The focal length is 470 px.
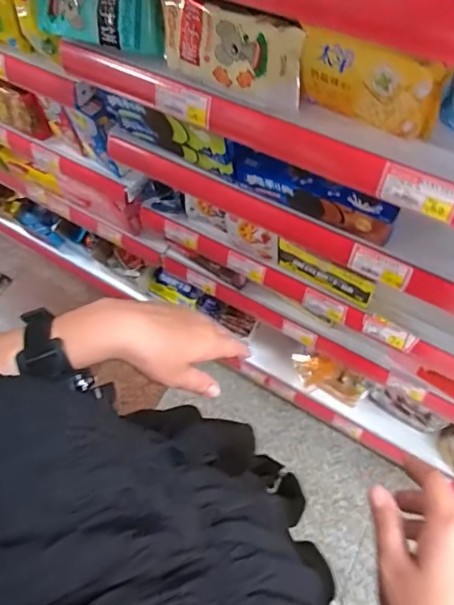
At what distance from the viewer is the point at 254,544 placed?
13.12 inches

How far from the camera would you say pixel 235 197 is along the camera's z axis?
641mm

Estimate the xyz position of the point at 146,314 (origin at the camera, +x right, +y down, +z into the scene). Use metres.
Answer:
(-0.067, 0.004, 0.420)

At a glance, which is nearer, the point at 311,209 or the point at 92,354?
the point at 92,354

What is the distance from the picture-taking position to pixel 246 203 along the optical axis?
637 mm

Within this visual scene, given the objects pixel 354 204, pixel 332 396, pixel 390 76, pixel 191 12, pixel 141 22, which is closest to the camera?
pixel 390 76

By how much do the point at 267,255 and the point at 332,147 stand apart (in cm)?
35.3

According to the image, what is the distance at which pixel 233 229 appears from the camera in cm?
76.1

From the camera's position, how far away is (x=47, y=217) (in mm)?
1382

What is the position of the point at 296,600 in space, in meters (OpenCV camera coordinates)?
(0.046, 0.177, 0.336)

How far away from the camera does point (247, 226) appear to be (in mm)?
744

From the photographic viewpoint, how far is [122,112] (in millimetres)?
617

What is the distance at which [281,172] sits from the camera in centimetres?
57.3

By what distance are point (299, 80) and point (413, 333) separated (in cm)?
45.0

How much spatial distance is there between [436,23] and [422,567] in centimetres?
33.5

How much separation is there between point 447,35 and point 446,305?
0.384m

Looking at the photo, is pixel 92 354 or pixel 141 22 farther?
pixel 141 22

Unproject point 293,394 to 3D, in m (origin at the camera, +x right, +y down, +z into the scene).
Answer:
(0.171, 0.206, 1.219)

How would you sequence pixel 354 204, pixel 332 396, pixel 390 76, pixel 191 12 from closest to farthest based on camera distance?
pixel 390 76
pixel 191 12
pixel 354 204
pixel 332 396

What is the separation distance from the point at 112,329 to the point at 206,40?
0.950ft

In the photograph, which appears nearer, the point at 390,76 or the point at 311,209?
the point at 390,76

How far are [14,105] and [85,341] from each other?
0.669 metres

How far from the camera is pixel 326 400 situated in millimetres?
1193
